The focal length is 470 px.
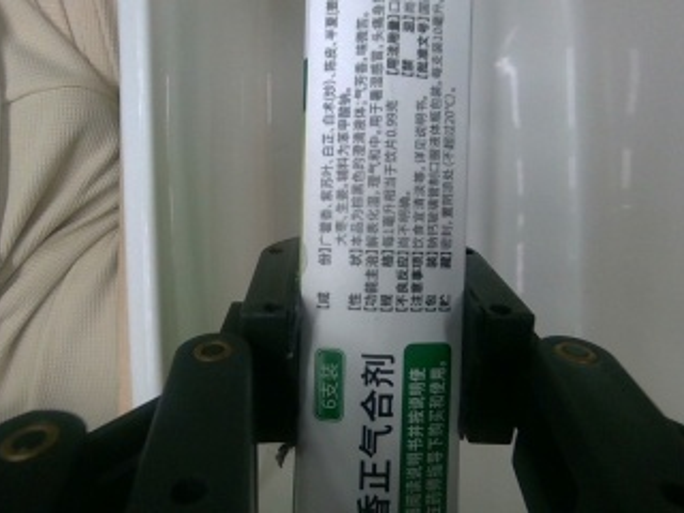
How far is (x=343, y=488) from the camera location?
82 millimetres

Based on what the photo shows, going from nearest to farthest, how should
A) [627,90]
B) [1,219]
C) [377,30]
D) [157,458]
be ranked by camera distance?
1. [157,458]
2. [377,30]
3. [627,90]
4. [1,219]

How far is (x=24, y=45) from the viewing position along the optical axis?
0.874 ft

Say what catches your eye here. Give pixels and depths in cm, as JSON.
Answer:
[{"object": "printed carton", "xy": [385, 161], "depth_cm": 8.0}]

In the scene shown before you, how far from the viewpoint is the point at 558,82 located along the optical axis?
0.234 m

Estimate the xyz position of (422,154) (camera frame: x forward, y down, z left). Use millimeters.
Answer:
(80, -17, -14)

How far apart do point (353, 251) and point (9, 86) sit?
0.287 metres

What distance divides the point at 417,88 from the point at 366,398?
0.054 meters

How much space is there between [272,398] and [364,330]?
2.0cm

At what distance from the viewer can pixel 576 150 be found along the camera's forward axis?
23.5cm

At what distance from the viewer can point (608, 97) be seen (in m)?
0.234

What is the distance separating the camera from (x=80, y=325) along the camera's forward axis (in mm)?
272

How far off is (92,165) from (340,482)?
0.262 m

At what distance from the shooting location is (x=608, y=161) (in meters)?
0.235

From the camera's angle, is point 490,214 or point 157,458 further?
point 490,214

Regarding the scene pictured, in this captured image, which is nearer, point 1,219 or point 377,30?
point 377,30

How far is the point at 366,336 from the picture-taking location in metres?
0.081

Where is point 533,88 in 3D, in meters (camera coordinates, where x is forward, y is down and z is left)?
(0.234, -0.083, -0.094)
